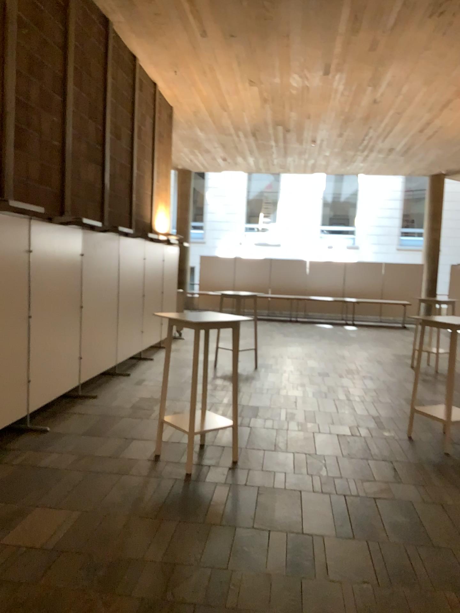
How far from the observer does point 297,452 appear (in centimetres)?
444

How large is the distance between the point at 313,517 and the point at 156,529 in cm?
101

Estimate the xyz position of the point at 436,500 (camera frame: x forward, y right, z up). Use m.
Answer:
(3.70, 1.49, -1.44)

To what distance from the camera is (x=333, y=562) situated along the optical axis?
9.20ft

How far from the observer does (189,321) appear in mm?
4020

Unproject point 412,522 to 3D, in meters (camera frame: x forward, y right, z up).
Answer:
(3.33, 1.18, -1.44)

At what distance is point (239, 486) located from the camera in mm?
3727

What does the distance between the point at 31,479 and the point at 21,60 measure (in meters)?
3.62

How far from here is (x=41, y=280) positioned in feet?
15.9

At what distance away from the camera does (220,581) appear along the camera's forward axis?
102 inches

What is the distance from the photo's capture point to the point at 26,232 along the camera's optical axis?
15.1 ft

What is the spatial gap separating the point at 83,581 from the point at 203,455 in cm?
177

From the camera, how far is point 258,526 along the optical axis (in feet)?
10.3

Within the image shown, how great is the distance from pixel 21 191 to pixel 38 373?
5.59ft

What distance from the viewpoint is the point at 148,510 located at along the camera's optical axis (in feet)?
10.8

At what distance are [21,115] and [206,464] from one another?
349cm

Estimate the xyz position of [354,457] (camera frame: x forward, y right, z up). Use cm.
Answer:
(440, 107, -135)
